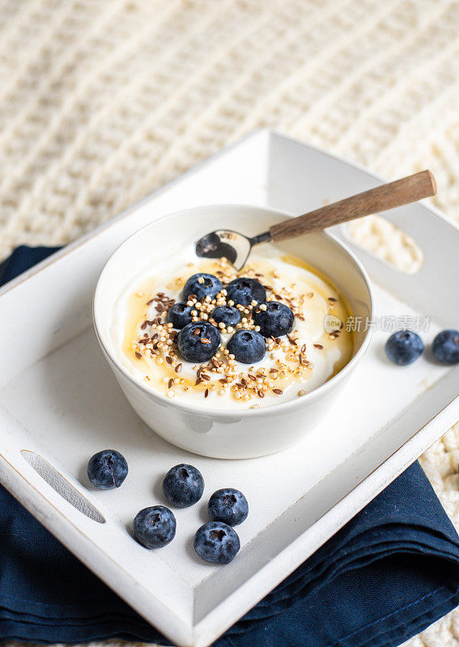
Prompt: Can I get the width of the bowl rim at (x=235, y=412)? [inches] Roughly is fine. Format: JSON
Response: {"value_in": 4}

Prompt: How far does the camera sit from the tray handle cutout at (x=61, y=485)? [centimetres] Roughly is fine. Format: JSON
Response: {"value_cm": 43}

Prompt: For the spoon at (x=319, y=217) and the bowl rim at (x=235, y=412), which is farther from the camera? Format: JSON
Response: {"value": "spoon"}

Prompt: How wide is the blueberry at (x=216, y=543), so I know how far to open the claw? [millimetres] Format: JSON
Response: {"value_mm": 17}

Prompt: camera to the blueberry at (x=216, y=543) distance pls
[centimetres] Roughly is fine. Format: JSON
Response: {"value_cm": 41}

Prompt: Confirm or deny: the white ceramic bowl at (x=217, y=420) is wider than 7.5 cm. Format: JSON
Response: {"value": true}

